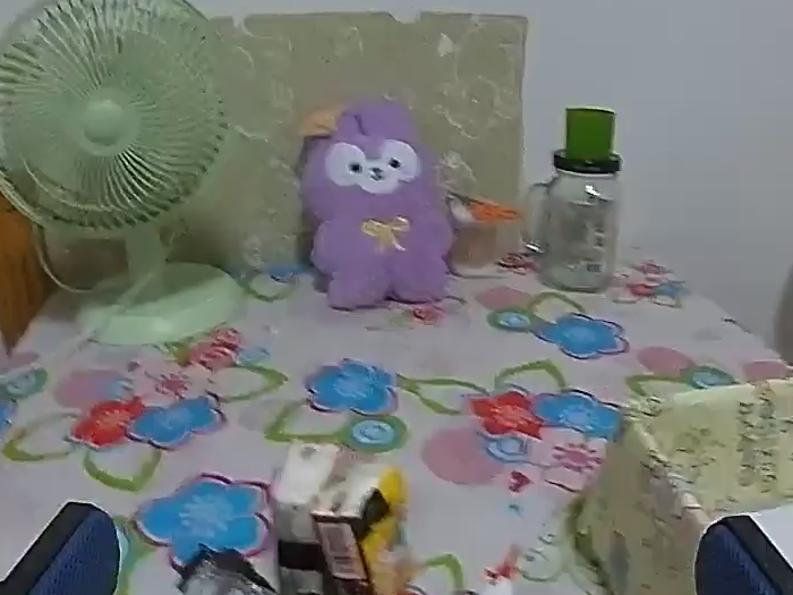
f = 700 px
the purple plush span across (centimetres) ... 13.0
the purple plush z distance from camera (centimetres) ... 67.0
